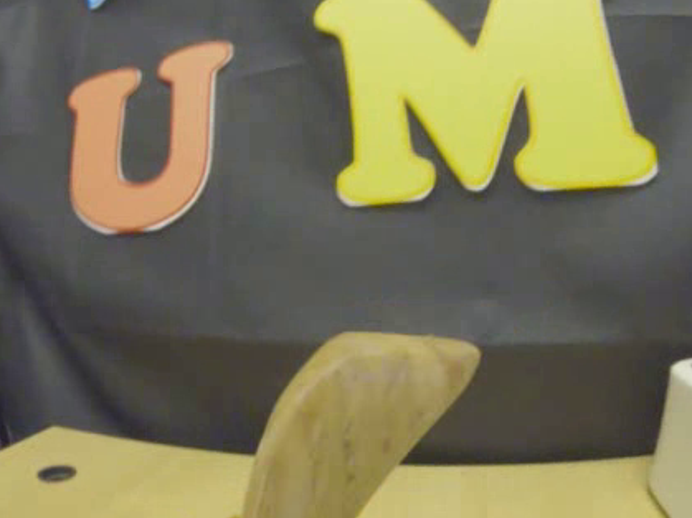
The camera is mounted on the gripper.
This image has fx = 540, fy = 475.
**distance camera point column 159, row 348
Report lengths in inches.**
The camera is 30.2 in from point column 159, row 348.

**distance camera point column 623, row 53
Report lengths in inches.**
The camera is 20.0 in from point column 623, row 53.

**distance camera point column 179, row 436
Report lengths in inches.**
The camera is 30.6 in from point column 179, row 436.

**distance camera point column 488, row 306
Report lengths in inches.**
The camera is 23.1 in from point column 488, row 306.

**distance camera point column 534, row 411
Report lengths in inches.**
The camera is 22.8 in from point column 534, row 411.

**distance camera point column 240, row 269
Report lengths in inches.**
The camera is 28.1 in from point column 240, row 269.

